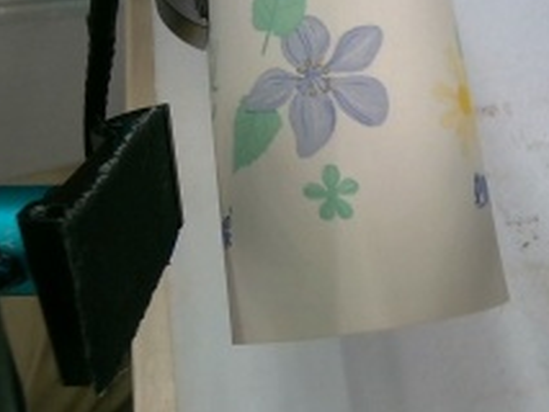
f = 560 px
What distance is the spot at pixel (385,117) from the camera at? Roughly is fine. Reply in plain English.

Approximately 8 cm.

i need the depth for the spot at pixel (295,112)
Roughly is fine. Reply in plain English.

I'd say 8 cm.

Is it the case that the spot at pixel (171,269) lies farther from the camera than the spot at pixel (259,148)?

Yes.

